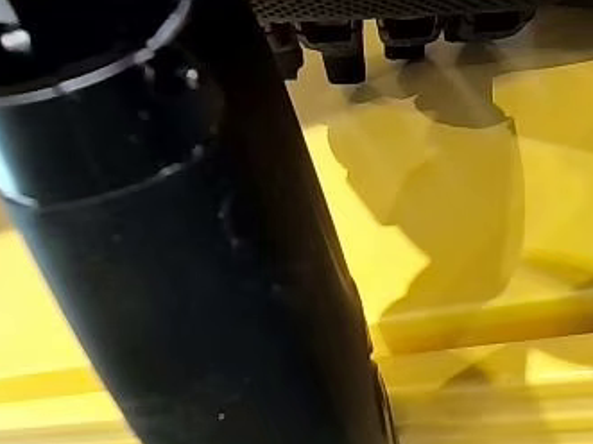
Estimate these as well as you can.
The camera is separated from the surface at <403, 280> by 4 inches.
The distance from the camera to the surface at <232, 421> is 3 inches.
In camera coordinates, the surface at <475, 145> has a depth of 5 inches.
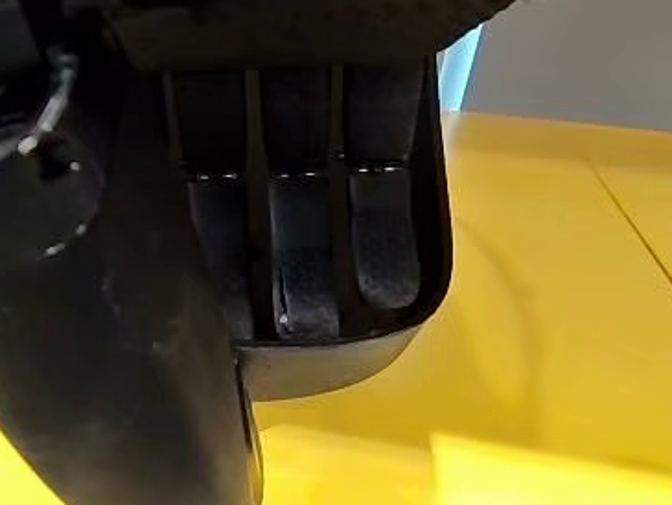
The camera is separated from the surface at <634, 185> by 15 inches.
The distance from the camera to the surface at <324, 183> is 4 inches.
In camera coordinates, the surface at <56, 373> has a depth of 2 inches.
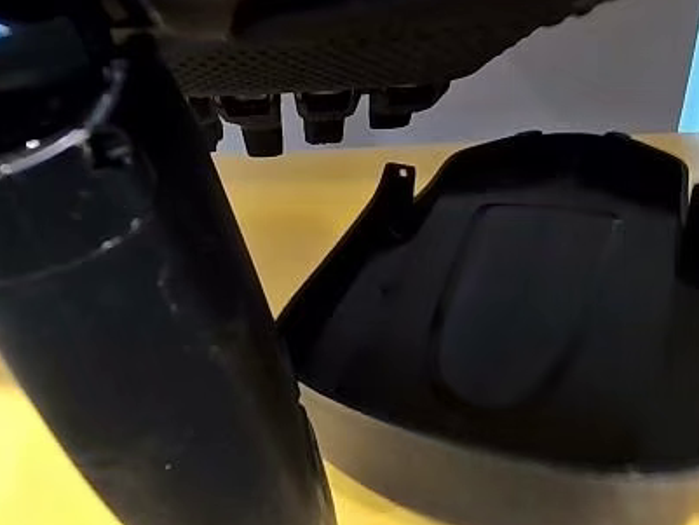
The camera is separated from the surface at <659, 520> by 6 inches.
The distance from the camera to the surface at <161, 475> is 3 inches.
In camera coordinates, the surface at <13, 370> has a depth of 2 inches.
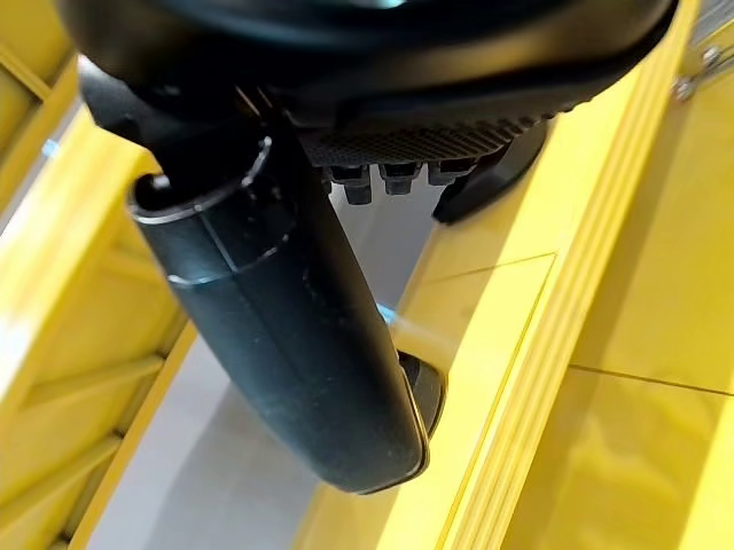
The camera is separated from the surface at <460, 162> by 4 inches.
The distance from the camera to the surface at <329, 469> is 3 inches.
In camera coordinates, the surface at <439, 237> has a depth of 27 inches.
